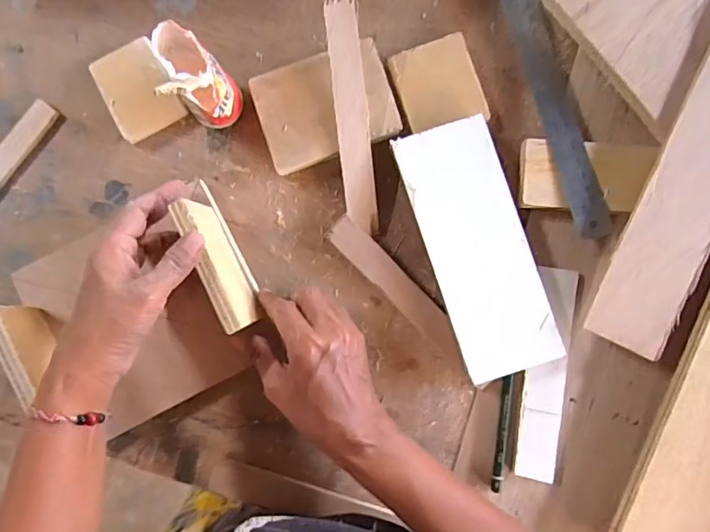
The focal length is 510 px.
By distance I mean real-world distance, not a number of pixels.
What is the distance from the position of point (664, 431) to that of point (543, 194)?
0.187 metres

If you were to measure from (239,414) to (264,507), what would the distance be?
7.3 cm

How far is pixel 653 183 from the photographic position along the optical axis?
0.365 m

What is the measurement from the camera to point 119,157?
1.347 ft

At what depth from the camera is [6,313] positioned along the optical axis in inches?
13.76

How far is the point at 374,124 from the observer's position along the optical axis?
1.266ft

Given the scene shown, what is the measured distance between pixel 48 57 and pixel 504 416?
462mm

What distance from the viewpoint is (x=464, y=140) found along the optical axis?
37.7cm

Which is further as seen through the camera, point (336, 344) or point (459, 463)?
point (459, 463)

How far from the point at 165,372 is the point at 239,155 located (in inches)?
7.06

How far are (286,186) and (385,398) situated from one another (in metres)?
0.184

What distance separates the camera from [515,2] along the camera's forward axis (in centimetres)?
40.2

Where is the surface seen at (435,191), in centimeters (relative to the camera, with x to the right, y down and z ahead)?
(5.9, -5.5, 37.6)

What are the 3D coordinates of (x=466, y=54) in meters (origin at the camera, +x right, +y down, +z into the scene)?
(0.086, -0.162, 0.392)

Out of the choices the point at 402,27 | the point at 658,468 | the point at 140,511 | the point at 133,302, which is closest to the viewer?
the point at 133,302

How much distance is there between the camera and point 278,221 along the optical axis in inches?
15.99

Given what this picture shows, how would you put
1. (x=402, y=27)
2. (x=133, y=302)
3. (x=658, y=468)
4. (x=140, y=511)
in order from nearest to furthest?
(x=133, y=302) → (x=658, y=468) → (x=402, y=27) → (x=140, y=511)

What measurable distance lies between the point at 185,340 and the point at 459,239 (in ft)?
0.725

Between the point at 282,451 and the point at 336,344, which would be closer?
the point at 336,344

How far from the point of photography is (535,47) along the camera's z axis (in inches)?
15.73

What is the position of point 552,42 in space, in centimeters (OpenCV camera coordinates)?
(15.8, -17.9, 40.9)

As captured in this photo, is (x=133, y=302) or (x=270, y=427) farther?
(x=270, y=427)

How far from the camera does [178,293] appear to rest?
391 millimetres
